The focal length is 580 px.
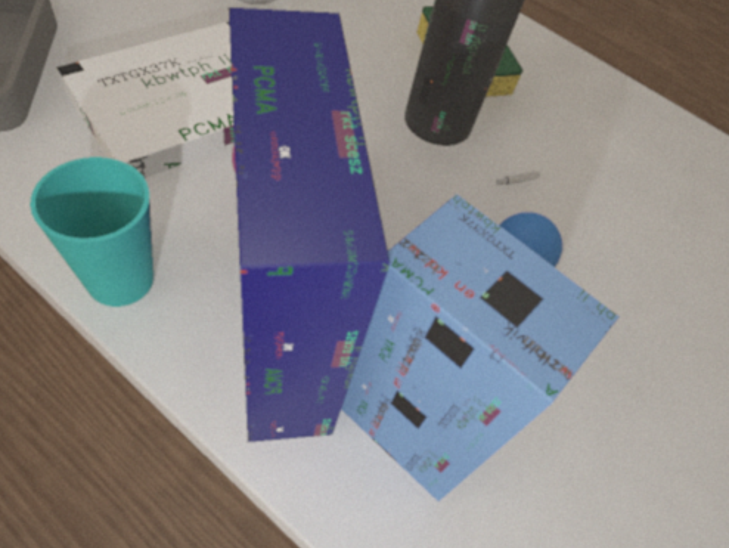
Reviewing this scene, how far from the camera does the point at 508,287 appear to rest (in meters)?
0.263

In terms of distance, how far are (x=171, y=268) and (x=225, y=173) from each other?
0.349ft

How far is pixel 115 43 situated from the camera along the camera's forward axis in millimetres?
581

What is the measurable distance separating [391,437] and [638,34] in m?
2.149

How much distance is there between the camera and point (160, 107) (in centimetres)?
50.7

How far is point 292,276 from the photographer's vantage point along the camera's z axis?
0.224 m

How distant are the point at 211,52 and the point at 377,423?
38.8 centimetres

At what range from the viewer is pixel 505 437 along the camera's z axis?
0.275 m

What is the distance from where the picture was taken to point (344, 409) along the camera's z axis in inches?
15.74

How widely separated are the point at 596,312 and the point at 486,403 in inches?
2.55

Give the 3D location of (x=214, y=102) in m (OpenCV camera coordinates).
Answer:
(-0.133, -0.151, 0.521)

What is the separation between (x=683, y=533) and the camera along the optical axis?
1.292 ft

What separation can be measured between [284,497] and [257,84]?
0.248 metres

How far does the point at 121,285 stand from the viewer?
0.397 meters

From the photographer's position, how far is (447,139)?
56.5 cm

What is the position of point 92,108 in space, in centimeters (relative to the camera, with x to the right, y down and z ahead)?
(-23.0, -13.9, 49.4)

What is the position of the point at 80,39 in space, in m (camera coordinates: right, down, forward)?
(-0.278, -0.229, 0.577)
